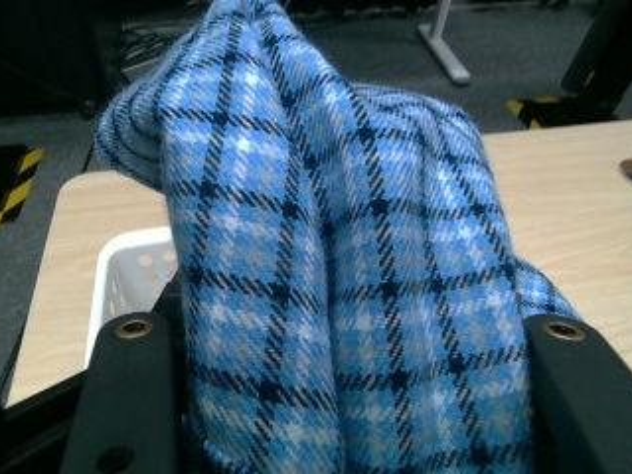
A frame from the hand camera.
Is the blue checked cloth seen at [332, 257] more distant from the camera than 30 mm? yes
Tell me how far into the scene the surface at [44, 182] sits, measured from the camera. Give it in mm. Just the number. 1257
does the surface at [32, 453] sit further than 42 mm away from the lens yes
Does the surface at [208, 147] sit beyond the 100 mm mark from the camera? no
